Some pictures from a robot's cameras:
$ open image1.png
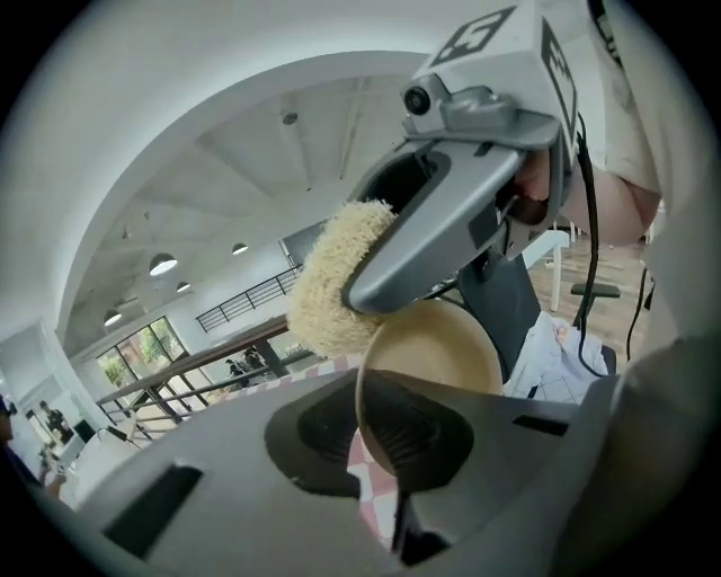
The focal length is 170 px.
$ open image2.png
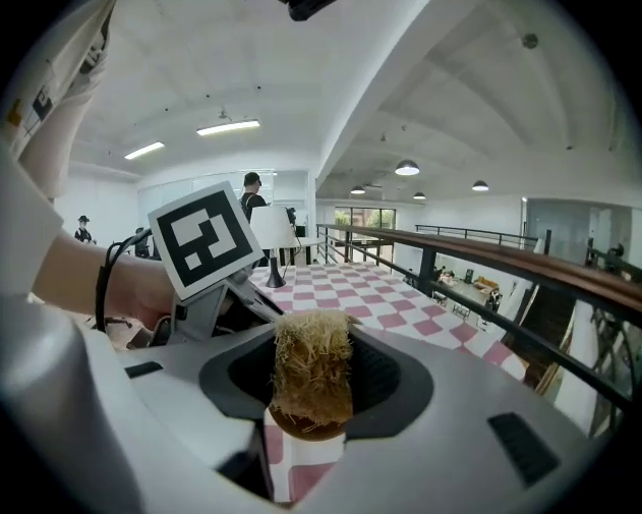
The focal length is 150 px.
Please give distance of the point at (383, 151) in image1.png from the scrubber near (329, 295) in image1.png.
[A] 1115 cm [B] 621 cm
B
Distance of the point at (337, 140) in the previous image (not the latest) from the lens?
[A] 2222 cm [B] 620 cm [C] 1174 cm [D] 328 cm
D
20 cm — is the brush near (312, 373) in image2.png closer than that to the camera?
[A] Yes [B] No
A
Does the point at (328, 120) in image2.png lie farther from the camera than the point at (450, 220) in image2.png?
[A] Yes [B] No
B
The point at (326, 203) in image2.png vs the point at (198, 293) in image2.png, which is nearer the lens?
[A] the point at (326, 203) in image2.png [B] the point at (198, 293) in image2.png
B
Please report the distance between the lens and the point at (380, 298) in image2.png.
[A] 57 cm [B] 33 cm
A
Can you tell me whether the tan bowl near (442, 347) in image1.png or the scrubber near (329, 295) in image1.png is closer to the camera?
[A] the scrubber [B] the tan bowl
A
